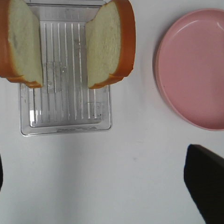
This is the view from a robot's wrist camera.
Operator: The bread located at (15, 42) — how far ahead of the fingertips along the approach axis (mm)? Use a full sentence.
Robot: The remaining forward travel before the fingers are even with the bread located at (15, 42) is 158 mm.
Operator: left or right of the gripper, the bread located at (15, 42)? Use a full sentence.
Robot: In this image, the bread located at (15, 42) sits on the gripper's left.
